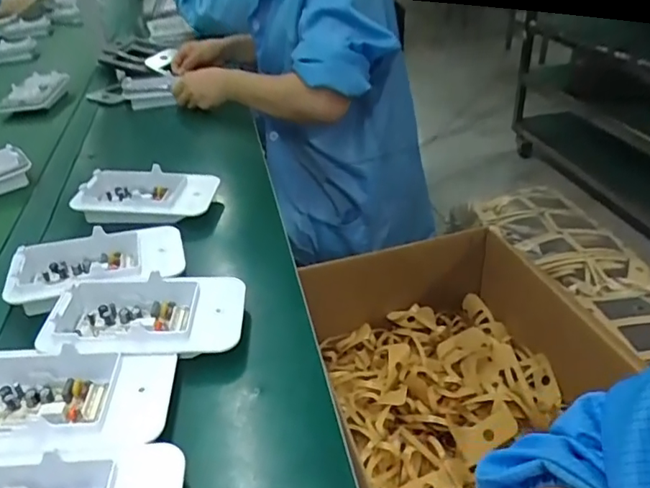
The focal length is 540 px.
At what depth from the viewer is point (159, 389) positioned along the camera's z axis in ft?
1.403

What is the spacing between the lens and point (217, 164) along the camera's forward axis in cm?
111.9

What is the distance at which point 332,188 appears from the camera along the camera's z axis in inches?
43.27

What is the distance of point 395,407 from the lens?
90.9cm

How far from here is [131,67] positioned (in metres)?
1.240

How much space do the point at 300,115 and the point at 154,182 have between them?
354 millimetres

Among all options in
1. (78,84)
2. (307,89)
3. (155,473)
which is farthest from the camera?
(78,84)

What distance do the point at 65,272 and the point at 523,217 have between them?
4.184ft

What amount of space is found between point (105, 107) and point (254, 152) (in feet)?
1.040

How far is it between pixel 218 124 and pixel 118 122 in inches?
8.71

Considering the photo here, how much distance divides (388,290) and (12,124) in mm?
853

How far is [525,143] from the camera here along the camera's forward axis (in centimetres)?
240.3

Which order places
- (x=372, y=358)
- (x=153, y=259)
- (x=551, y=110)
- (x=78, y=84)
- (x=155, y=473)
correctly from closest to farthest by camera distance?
(x=155, y=473) < (x=153, y=259) < (x=372, y=358) < (x=78, y=84) < (x=551, y=110)

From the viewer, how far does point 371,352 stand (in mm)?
1057

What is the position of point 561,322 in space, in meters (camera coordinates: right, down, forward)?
(0.523, 0.173, 1.208)

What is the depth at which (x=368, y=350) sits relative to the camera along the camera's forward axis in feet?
3.479

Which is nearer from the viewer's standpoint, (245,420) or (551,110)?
(245,420)

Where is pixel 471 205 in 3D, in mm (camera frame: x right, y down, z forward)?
(426, -112, 1582)

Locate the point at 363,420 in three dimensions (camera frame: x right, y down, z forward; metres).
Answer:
(0.066, 0.303, 0.926)

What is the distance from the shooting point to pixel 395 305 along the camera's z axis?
44.57 inches

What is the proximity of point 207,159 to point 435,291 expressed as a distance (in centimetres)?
54.0

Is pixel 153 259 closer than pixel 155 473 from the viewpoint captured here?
No

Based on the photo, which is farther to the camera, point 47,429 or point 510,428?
point 510,428
